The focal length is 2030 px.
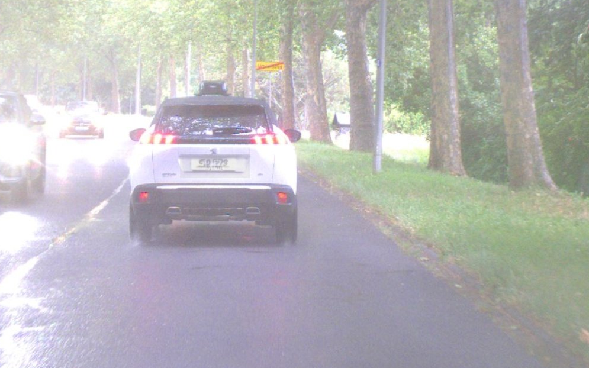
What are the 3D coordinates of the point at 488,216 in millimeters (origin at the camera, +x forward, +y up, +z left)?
(23147, -366, -2211)

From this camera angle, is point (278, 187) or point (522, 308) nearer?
point (522, 308)

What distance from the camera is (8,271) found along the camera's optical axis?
55.6 ft

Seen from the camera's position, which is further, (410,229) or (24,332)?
(410,229)

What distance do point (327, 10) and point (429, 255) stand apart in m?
53.3

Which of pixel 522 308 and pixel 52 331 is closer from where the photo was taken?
pixel 52 331

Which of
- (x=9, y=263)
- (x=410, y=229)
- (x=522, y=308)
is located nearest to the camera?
(x=522, y=308)

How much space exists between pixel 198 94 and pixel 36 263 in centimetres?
362

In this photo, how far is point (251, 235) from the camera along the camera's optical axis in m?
21.6

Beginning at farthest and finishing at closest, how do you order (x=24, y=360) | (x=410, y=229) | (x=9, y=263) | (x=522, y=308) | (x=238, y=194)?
(x=410, y=229) → (x=238, y=194) → (x=9, y=263) → (x=522, y=308) → (x=24, y=360)

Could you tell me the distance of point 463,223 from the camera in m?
22.3

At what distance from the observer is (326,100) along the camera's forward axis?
7195 cm

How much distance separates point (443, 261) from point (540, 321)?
4.95 m

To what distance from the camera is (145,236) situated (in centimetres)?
2037

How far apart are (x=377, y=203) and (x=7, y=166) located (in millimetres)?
5460

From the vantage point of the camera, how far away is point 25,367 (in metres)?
11.0

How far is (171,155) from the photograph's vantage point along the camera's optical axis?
20.3 metres

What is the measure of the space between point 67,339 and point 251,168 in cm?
782

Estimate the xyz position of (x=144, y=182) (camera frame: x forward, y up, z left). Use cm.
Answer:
(2032, 2, 150)

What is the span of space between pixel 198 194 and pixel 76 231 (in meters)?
2.58

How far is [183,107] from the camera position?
20.4 m

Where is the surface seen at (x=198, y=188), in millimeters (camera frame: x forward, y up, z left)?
(20165, -42, 959)

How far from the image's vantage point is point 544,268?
52.1ft
